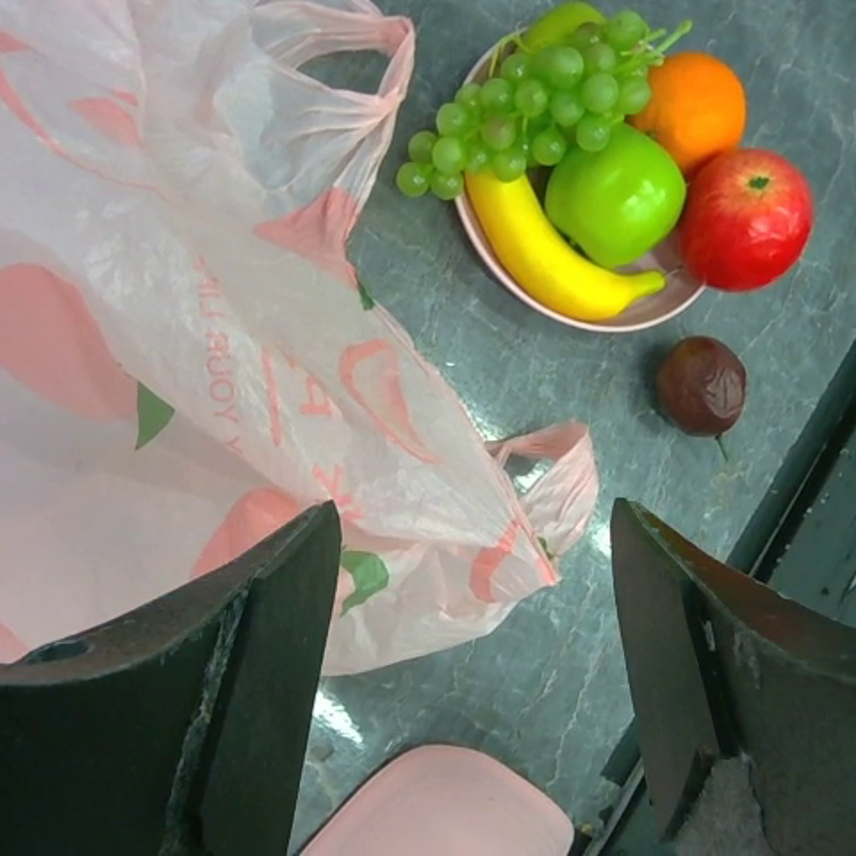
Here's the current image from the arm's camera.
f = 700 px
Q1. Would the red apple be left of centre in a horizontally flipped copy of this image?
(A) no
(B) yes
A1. B

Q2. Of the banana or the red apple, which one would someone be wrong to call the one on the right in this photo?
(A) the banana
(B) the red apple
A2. A

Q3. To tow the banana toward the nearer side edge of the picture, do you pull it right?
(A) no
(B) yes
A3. B

